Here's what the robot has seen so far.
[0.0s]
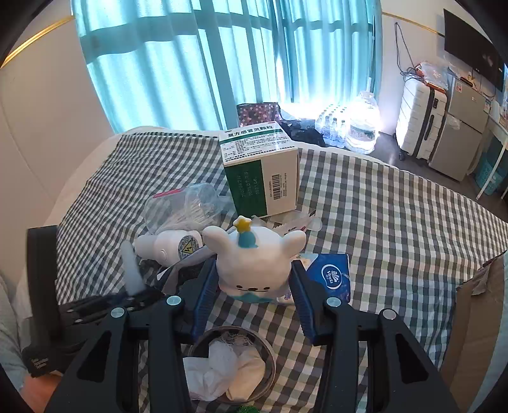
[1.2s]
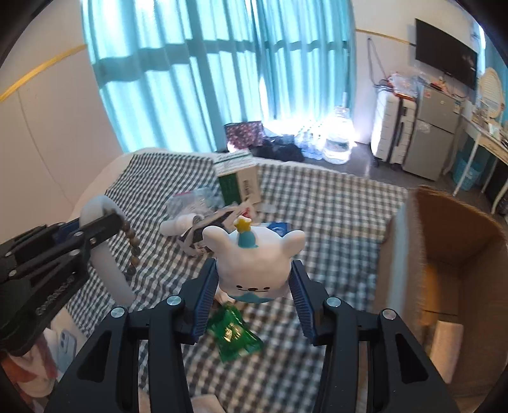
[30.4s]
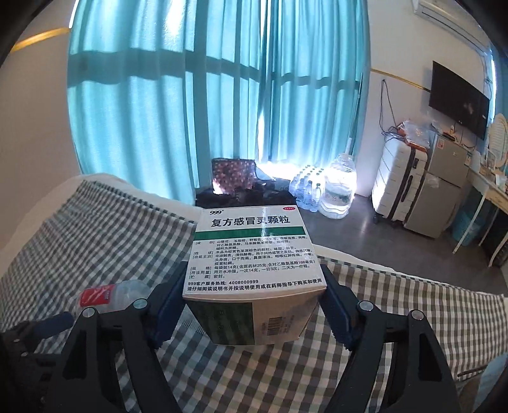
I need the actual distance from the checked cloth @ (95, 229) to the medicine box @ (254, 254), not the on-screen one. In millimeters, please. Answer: 333mm
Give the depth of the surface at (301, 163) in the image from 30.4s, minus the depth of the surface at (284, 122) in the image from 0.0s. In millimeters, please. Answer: 494mm
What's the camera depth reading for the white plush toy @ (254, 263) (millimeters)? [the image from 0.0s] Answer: 92mm
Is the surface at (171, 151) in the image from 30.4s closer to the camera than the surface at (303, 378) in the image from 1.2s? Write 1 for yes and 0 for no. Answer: 0
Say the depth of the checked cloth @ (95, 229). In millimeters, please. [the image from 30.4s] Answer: 272mm
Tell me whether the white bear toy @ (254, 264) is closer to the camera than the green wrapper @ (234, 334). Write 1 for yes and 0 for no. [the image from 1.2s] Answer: 1
